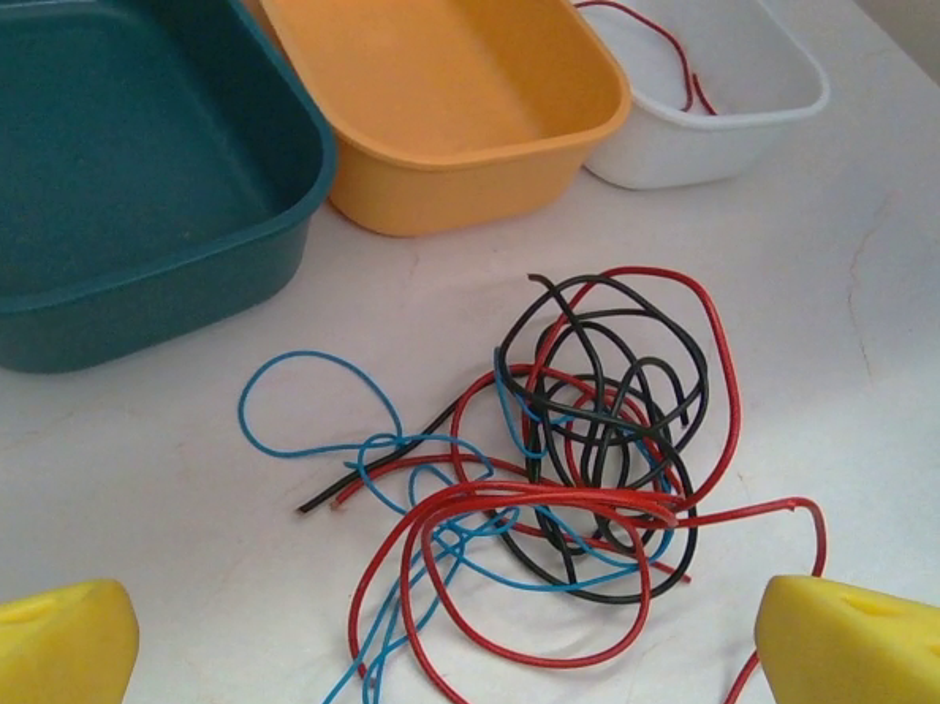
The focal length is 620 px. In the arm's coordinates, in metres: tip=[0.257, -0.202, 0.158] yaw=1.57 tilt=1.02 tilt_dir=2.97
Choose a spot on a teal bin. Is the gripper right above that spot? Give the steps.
Teal bin: at (133, 157)
Spot straight below the gripper: (336, 695)
Gap right in the picture ≈ -0.117 m
Gap up in the picture ≈ 0.229 m
Picture right, in the arm's axes = (cos(yaw), sin(yaw)) = (cos(1.57), sin(1.57)) = (0.001, 1.000)
Picture up, in the arm's axes = (-sin(yaw), cos(yaw)) = (-1.000, 0.001)
Move = gap right × picture right + gap up × picture up = -0.117 × (0.001, 1.000) + 0.229 × (-1.000, 0.001) = (-0.229, -0.117) m
Target = tip + move = (0.257, -0.202) + (-0.229, -0.117) = (0.028, -0.319) m
Distance to move = √((-0.229)² + (-0.117)²) = 0.257 m
Lined up (within 0.02 m)? 0.257 ≥ 0.02, so no
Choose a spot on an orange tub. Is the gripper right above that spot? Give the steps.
Orange tub: at (467, 109)
Spot straight below the gripper: (336, 695)
Gap right in the picture ≈ 0.052 m
Gap up in the picture ≈ 0.312 m
Picture right, in the arm's axes = (cos(yaw), sin(yaw)) = (cos(1.57), sin(1.57)) = (0.001, 1.000)
Picture up, in the arm's axes = (-sin(yaw), cos(yaw)) = (-1.000, 0.001)
Move = gap right × picture right + gap up × picture up = 0.052 × (0.001, 1.000) + 0.312 × (-1.000, 0.001) = (-0.312, 0.052) m
Target = tip + move = (0.257, -0.202) + (-0.312, 0.052) = (-0.055, -0.150) m
Distance to move = √((-0.312)² + 0.052²) = 0.316 m
Lined up (within 0.02 m)? 0.316 ≥ 0.02, so no
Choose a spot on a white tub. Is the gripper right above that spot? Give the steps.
White tub: at (761, 83)
Spot straight below the gripper: (336, 695)
Gap right in the picture ≈ 0.247 m
Gap up in the picture ≈ 0.360 m
Picture right, in the arm's axes = (cos(yaw), sin(yaw)) = (cos(1.57), sin(1.57)) = (0.001, 1.000)
Picture up, in the arm's axes = (-sin(yaw), cos(yaw)) = (-1.000, 0.001)
Move = gap right × picture right + gap up × picture up = 0.247 × (0.001, 1.000) + 0.360 × (-1.000, 0.001) = (-0.360, 0.247) m
Target = tip + move = (0.257, -0.202) + (-0.360, 0.247) = (-0.103, 0.045) m
Distance to move = √((-0.360)² + 0.247²) = 0.437 m
Lined up (within 0.02 m)? 0.437 ≥ 0.02, so no
